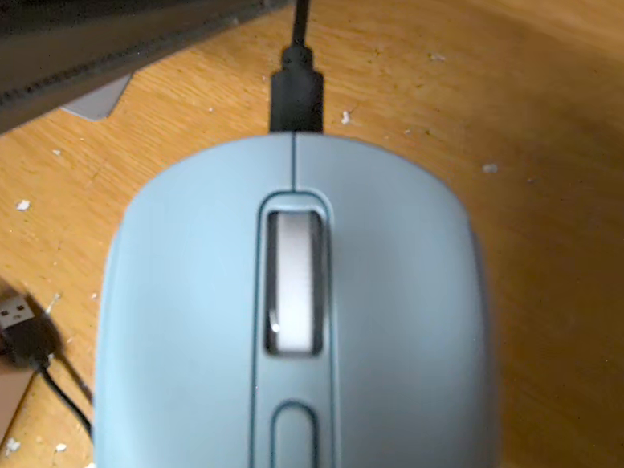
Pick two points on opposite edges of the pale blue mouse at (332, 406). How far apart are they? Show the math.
Actual size ≈ 5.4 cm
Edge pixels: (94, 406), (495, 406)
Size in the image = 495 - 94 = 401 px
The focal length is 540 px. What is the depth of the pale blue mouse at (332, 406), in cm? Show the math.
Depth = focal length · actual size / size in the image = 540 · 5.4 / 401 = 7.3 cm
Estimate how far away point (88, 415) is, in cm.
19.1
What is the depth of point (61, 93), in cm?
9.6
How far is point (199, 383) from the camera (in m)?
0.07
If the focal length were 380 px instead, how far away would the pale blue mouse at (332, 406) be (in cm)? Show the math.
Depth = focal length · actual size / size in the image = 380 · 5.4 / 401 = 5.1 cm
